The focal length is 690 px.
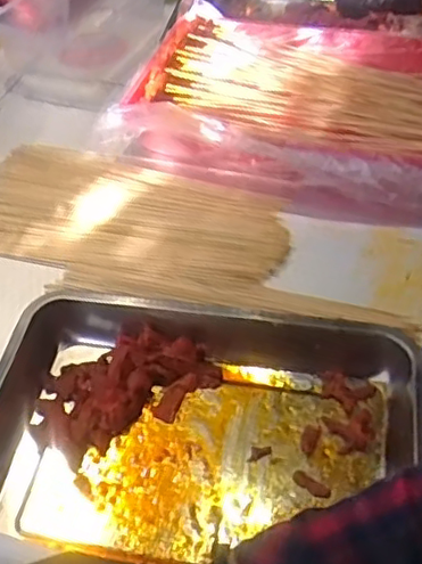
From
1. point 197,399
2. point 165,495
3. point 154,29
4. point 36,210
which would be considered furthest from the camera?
point 154,29

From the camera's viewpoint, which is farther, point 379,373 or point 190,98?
point 190,98

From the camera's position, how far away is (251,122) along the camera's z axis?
81.1 cm

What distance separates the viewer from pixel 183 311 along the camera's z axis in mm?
621

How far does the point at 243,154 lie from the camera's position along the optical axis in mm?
772

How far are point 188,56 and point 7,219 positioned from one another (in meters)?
0.295

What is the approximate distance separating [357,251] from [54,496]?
384mm

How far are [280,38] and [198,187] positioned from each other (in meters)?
0.259

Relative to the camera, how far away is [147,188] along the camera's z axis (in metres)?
0.789

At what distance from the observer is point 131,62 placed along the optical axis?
0.981m

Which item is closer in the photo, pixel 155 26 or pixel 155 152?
pixel 155 152

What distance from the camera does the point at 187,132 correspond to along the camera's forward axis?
2.496 feet

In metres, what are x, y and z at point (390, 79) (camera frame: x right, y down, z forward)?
(0.222, -0.251, 0.863)

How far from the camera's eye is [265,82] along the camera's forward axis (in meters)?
0.859

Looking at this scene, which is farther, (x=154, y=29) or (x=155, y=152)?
(x=154, y=29)

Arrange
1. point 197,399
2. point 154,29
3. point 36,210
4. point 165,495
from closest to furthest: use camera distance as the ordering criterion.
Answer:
1. point 165,495
2. point 197,399
3. point 36,210
4. point 154,29

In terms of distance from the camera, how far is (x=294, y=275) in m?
0.700

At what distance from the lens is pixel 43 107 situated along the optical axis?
0.936 meters

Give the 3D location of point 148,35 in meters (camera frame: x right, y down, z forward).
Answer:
(-0.094, -0.367, 1.024)

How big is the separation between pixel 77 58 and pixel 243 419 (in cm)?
64.4

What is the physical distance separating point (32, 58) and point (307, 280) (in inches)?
21.90

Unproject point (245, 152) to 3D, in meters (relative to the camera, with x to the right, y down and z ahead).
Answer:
(0.037, -0.143, 0.763)

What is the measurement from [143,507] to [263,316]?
0.189m
